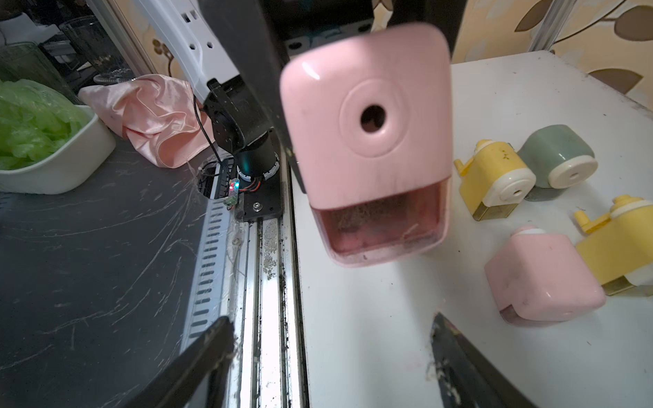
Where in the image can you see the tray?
(382,226)

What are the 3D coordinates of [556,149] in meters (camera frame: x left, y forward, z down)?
(-0.290, 0.286, -0.064)

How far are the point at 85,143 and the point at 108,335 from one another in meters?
0.325

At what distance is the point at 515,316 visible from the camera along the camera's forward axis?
23.7 centimetres

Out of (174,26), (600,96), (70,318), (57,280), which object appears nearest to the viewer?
(174,26)

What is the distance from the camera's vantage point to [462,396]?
0.226 ft

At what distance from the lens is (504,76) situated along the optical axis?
52.8cm

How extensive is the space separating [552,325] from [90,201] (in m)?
0.662

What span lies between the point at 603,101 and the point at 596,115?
0.200ft

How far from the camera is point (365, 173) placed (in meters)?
0.078

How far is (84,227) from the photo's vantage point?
1.204 ft

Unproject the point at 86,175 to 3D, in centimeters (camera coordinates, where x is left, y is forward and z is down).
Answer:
(43.0, 42.4, -4.7)

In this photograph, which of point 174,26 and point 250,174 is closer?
point 174,26

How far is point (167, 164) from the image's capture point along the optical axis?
42.0 cm

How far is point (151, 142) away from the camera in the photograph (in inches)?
16.84

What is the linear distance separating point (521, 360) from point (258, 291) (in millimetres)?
287

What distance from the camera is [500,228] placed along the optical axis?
310 millimetres

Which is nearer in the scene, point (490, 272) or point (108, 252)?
point (490, 272)
